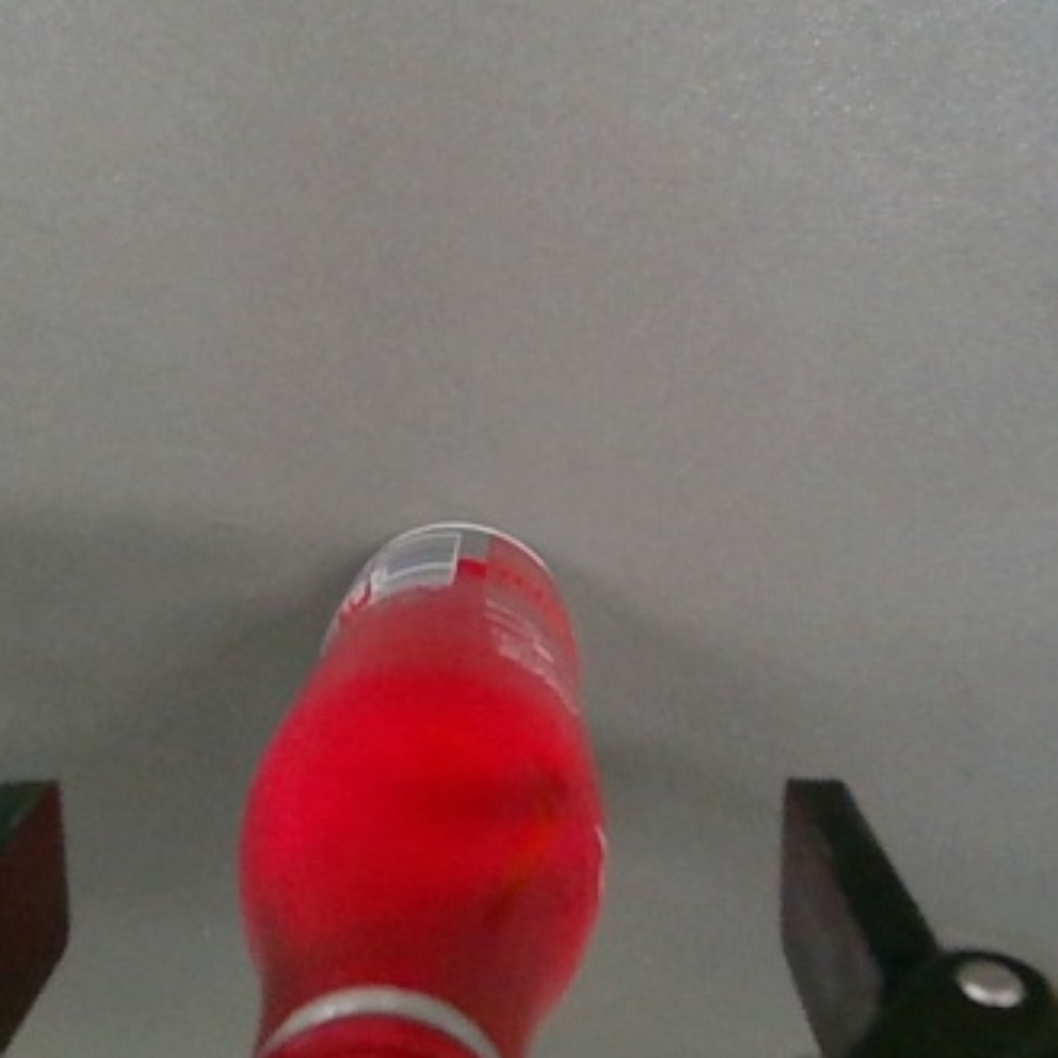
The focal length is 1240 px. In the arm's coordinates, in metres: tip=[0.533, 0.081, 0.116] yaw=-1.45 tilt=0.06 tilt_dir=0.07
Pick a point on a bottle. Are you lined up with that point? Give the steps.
Bottle: pixel (417, 842)
Spot straight below the gripper: (410, 804)
Offset right in the image ≈ 0.001 m
Offset up in the image ≈ -0.002 m
Image right, in the arm's axes = (cos(yaw), sin(yaw)) = (cos(-1.45), sin(-1.45)) = (0.121, -0.993)
Image up, in the arm's axes = (-sin(yaw), cos(yaw)) = (0.993, 0.121)
Move = offset right * image right + offset up * image up = 0.001 * (0.121, -0.993) + (-0.002) * (0.993, 0.121) = (-0.002, -0.001) m
Goal = tip + move = (0.533, 0.081) + (-0.002, -0.001) = (0.531, 0.080) m
Length of the move = sqrt((-0.002)^2 + (-0.001)^2) = 0.002 m
Lined up (within 0.02 m)? 0.002 < 0.02, so yes
